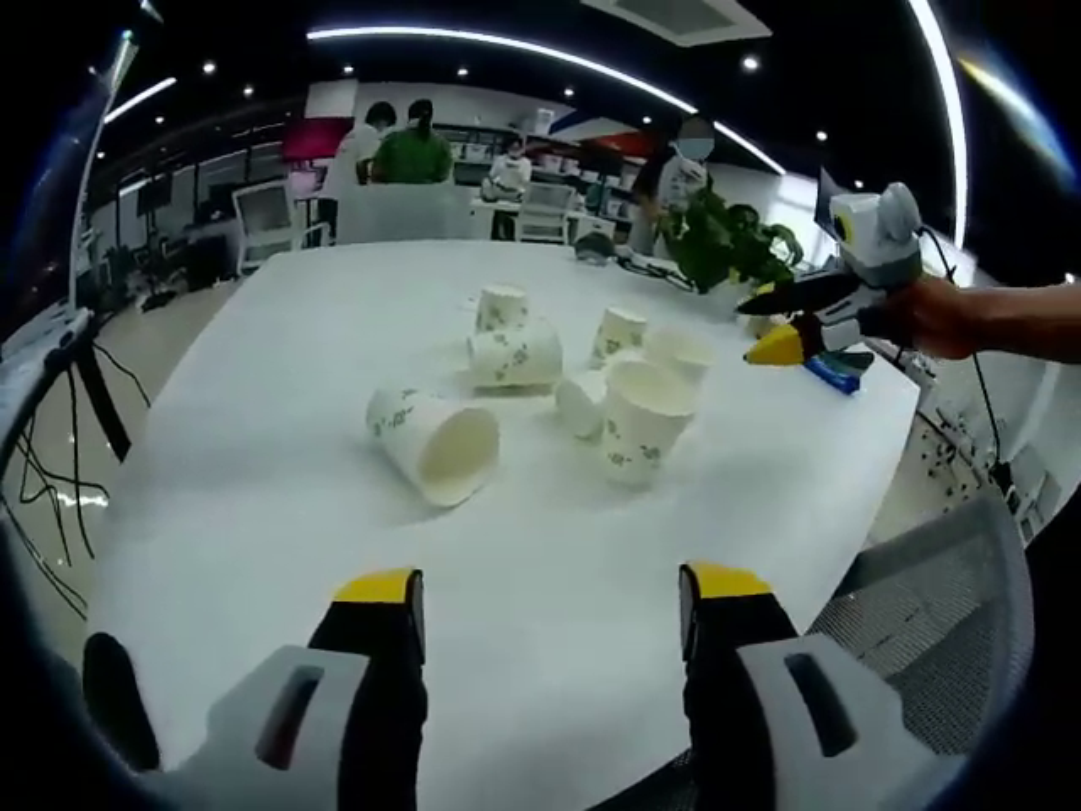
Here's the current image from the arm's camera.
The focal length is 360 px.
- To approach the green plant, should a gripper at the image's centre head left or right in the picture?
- right
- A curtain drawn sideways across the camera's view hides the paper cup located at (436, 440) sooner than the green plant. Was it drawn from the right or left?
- left
